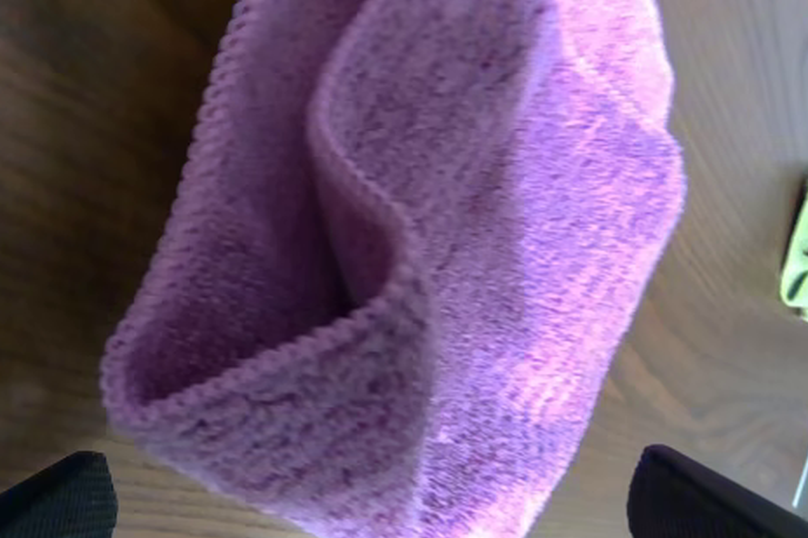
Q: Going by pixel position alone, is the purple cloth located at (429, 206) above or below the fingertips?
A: In the photo, the purple cloth located at (429, 206) is above the fingertips.
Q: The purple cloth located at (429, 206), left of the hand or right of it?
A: The purple cloth located at (429, 206) lies to the gripper's right.
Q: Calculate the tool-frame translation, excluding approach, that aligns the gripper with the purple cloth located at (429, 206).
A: In the gripper's own frame, pointing the fingers straight at the purple cloth located at (429, 206) calls for a shift of 0.015 m to the right and 0.032 m up.
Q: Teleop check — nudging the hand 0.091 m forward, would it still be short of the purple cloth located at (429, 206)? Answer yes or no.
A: no
